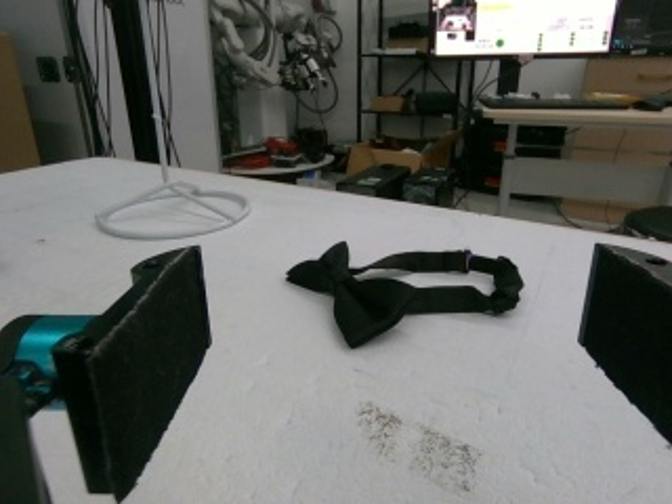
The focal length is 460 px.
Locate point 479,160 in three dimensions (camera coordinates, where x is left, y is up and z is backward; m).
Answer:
(-0.913, 0.579, -2.866)

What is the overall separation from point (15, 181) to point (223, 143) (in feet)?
8.36

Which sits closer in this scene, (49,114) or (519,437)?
(519,437)

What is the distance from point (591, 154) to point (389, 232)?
94.12 inches

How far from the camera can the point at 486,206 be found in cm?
268.0

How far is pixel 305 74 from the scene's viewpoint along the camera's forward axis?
3.11 meters

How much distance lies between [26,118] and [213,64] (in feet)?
3.31

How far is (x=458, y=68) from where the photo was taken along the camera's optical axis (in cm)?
295.2

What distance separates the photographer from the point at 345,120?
3.64 m

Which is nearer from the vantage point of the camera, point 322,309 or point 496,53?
point 322,309

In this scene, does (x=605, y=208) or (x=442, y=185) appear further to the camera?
(x=605, y=208)

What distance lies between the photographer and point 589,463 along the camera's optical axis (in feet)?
0.54

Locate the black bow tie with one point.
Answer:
(395,286)

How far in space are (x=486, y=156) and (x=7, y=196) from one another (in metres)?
2.72

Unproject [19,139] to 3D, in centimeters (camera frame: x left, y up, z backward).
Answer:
(129.7, 46.2, -189.1)

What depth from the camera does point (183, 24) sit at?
2.34 m

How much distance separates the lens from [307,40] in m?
3.22

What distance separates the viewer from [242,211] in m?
0.43
